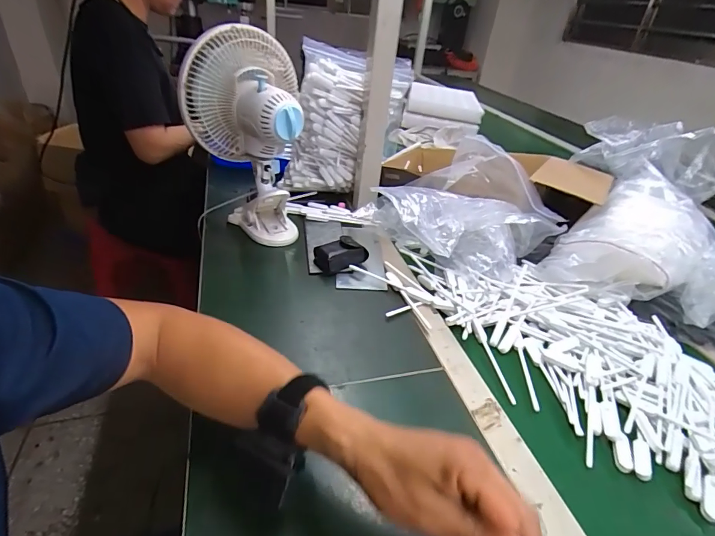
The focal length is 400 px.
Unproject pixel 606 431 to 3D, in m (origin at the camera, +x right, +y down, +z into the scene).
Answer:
(0.273, 0.179, 0.443)

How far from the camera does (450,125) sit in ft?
4.40

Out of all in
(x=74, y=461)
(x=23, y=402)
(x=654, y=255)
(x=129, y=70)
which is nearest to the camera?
(x=23, y=402)

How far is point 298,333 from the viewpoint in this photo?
543 mm

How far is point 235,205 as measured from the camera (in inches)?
29.94

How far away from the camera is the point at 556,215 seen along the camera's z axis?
0.65 m

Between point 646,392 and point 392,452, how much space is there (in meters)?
0.38

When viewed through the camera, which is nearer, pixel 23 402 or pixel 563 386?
pixel 23 402

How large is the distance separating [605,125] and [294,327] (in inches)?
29.11

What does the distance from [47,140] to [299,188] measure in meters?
1.07

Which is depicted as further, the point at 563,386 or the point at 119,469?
the point at 119,469

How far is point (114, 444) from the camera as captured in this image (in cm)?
105.1

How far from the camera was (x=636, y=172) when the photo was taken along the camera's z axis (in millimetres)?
750

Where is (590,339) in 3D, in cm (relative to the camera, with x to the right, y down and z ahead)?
(31.1, 9.5, 54.0)

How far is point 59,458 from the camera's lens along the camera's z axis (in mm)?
1068

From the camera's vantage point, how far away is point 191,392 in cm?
36.2

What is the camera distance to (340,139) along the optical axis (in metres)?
0.76

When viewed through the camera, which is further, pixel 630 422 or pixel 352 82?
pixel 352 82

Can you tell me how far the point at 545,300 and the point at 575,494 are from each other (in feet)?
0.86

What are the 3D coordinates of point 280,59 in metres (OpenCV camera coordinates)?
(-0.128, -0.345, 0.671)

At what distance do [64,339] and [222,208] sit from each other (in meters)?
0.50

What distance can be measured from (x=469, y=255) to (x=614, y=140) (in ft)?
1.42

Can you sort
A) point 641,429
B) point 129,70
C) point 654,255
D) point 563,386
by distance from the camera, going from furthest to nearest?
1. point 129,70
2. point 654,255
3. point 563,386
4. point 641,429
